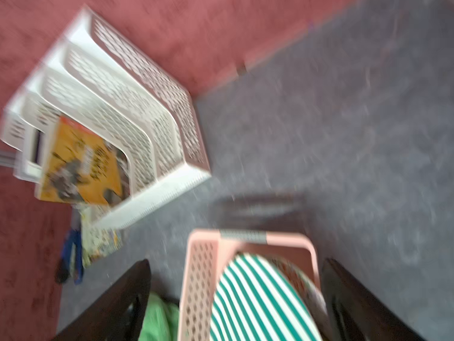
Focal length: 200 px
Measured sideways from the fingers, the position of the green cloth seen at (161, 316) is 5.6 inches left.
The straight-line distance between the gripper tips and the pink basket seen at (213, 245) is 13.1 inches.
To point straight at the green cloth seen at (161, 316), the robot's hand shifts in its camera picture down.
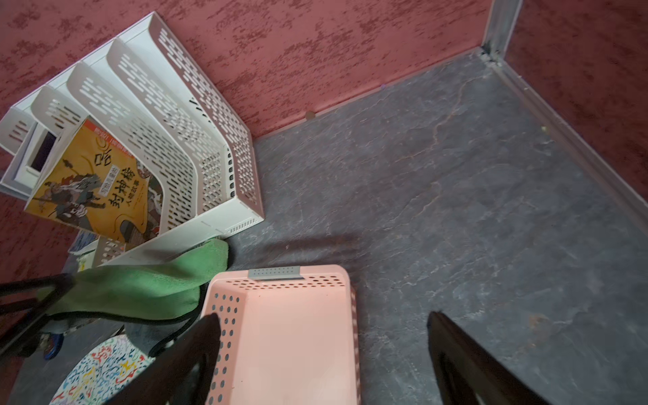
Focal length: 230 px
Measured sideways from the fingers, the position of the green cloth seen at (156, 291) is 10.3 inches left.
The straight-line distance between the gripper tips and the pink basket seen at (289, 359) is 11.3 inches.
